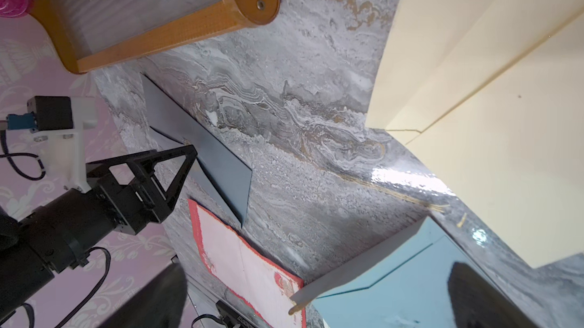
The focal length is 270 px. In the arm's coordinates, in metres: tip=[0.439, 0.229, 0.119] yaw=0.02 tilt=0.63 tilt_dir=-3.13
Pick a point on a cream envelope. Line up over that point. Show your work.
Cream envelope: pixel (555, 97)
Spot straight below the gripper: (414, 148)
Gap right in the picture ≈ 0.056 m
Gap up in the picture ≈ 0.046 m
Picture right, in the arm's axes = (cos(yaw), sin(yaw)) = (cos(0.02), sin(0.02)) = (1.000, 0.020)
Picture up, in the arm's axes = (-sin(yaw), cos(yaw)) = (-0.020, 1.000)
Move = gap right · picture right + gap up · picture up = 0.056 · (1.000, 0.020) + 0.046 · (-0.020, 1.000) = (0.055, 0.047) m
Goal = tip + move = (0.439, 0.229) + (0.055, 0.047) = (0.494, 0.276) m
Distance to move = √(0.055² + 0.047²) = 0.072 m
Already lined up (within 0.02 m)? 0.072 ≥ 0.02, so no
